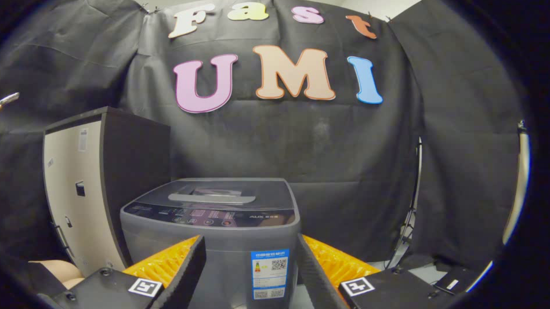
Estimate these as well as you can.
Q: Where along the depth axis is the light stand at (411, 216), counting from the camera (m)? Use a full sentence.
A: Along the camera's viewing axis, the light stand at (411, 216) is 0.878 m out.
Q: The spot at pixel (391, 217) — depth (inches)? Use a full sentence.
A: Measured from the camera, the spot at pixel (391, 217) is 31.8 in away.
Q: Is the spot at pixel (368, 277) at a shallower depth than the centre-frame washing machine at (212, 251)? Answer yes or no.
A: Yes.
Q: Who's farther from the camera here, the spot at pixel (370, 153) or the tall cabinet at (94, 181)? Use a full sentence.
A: Of the two, the spot at pixel (370, 153) and the tall cabinet at (94, 181), the farther is the spot at pixel (370, 153).
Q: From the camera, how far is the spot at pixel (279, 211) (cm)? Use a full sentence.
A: Relative to the camera, the spot at pixel (279, 211) sits at a depth of 33.8 cm.
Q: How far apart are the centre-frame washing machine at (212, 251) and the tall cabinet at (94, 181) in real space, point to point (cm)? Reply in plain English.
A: Straight-line distance, the centre-frame washing machine at (212, 251) to the tall cabinet at (94, 181): 28.2 cm.
